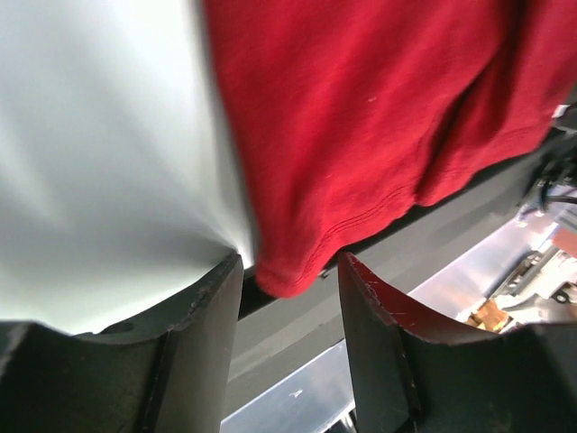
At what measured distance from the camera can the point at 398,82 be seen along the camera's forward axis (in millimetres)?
126

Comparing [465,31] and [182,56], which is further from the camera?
[465,31]

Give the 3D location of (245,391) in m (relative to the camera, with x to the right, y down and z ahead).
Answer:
(-0.032, 0.125, 0.243)

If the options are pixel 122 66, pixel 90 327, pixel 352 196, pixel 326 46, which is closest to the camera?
pixel 122 66

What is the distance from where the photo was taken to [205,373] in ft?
0.29

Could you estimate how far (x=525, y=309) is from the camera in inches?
52.54

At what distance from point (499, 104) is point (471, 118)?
14mm

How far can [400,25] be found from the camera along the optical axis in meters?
0.11

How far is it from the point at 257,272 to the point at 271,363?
115 mm

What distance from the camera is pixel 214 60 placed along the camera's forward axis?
0.09 metres

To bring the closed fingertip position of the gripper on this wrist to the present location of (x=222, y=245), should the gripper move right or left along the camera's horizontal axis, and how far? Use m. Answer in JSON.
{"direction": "left", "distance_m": 0.025}

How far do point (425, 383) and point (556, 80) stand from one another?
22.9 centimetres

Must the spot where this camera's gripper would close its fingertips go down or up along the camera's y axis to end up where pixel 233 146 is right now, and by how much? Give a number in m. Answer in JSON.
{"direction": "up", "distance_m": 0.039}

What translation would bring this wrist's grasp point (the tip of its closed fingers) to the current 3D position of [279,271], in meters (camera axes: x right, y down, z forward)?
(-0.003, 0.007, 0.001)

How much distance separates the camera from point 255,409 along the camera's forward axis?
28.2 cm

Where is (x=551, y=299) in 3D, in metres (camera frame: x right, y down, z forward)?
(0.927, 0.308, 1.232)

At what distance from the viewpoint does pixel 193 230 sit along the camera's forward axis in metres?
0.12

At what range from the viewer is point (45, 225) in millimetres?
90

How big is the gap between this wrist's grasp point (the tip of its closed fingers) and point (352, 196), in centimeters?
3.9

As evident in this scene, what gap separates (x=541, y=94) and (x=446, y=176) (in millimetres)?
82

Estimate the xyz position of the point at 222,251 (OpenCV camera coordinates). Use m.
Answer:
(-0.027, 0.015, 0.139)

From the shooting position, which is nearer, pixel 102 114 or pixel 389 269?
pixel 102 114

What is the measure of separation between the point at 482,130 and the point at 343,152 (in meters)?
0.09

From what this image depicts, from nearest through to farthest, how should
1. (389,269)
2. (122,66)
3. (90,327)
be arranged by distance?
(122,66) → (90,327) → (389,269)

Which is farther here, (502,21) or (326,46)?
(502,21)

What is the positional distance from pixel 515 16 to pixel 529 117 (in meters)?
0.09

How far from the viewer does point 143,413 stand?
0.06m
